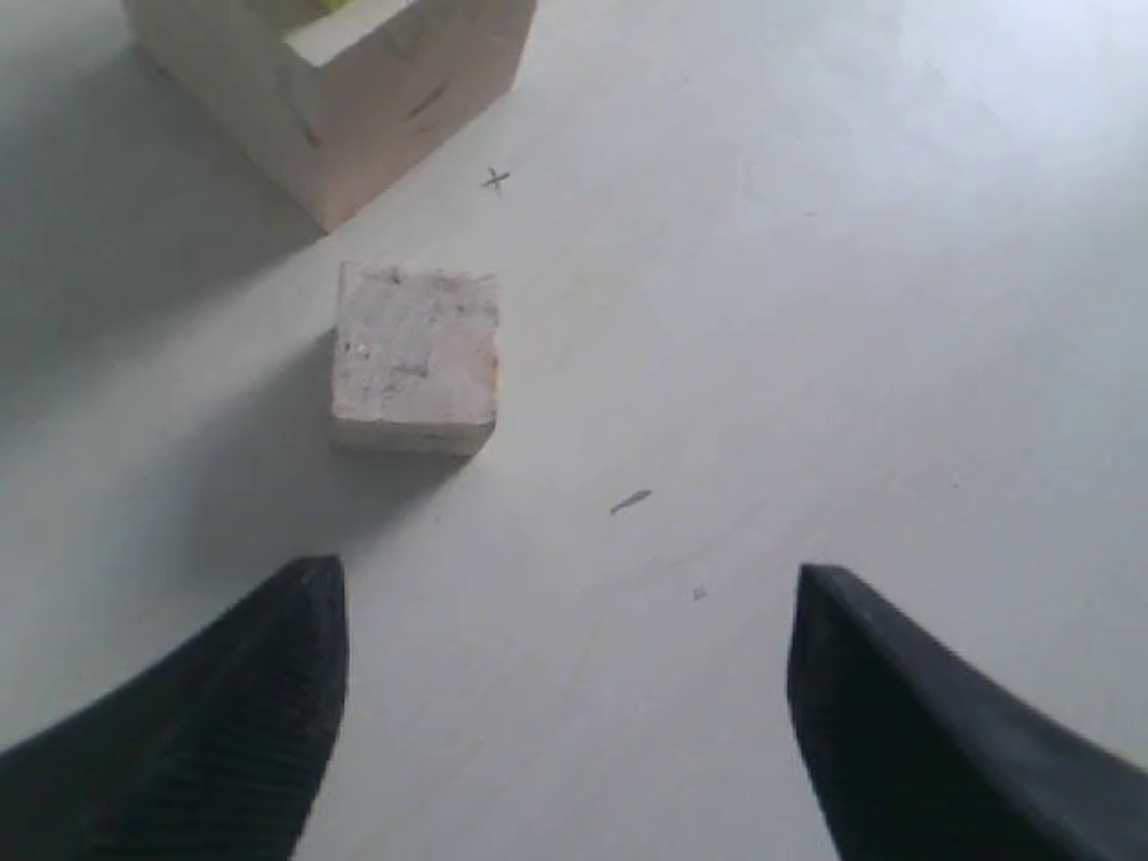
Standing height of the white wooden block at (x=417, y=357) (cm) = 4
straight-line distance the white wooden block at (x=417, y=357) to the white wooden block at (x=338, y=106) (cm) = 6
